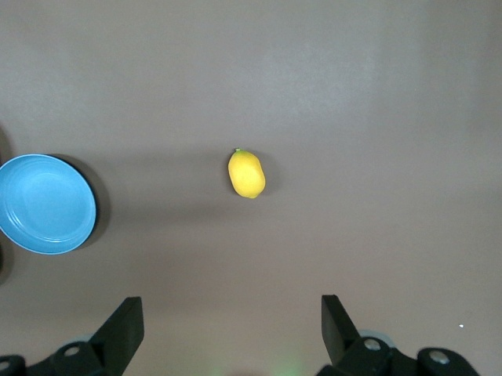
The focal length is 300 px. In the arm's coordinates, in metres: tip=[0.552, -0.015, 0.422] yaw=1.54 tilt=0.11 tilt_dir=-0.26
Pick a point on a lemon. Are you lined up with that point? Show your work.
Lemon: at (246, 174)
Going straight down, the gripper lands at: (249, 176)
Gap right in the picture ≈ -0.005 m
Gap up in the picture ≈ 0.005 m
Picture right, in the arm's axes = (cos(yaw), sin(yaw)) = (cos(1.54), sin(1.54)) = (0.031, 1.000)
Picture up, in the arm's axes = (-sin(yaw), cos(yaw)) = (-1.000, 0.031)
Move = gap right × picture right + gap up × picture up = -0.005 × (0.031, 1.000) + 0.005 × (-1.000, 0.031) = (-0.005, -0.005) m
New position = tip + move = (0.552, -0.015) + (-0.005, -0.005) = (0.547, -0.020) m
Distance to move = √((-0.005)² + (-0.005)²) = 0.007 m
Lined up (within 0.02 m)? 0.007 < 0.02, so yes
